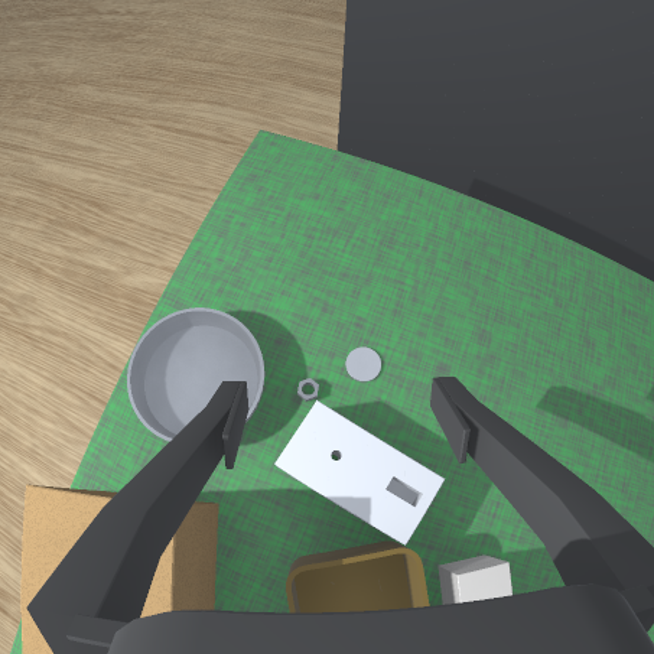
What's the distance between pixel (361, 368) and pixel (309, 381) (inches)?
1.4
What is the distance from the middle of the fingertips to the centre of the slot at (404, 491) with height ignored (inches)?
2.2
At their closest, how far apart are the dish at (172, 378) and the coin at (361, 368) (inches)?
2.2
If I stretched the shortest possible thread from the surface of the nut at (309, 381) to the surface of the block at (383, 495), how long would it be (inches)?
0.3
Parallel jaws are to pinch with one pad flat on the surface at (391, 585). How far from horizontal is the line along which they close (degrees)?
90
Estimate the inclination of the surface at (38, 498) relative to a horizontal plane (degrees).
0
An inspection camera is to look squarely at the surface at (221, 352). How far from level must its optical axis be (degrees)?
90
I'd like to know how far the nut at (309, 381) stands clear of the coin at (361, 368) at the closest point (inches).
0.9
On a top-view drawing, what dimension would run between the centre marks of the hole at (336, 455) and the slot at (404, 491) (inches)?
1.8
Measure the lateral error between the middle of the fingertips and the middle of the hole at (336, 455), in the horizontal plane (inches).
0.6
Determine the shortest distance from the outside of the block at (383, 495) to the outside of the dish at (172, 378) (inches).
1.2
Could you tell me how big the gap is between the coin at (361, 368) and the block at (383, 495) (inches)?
1.2
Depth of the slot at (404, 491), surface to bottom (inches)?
0.5
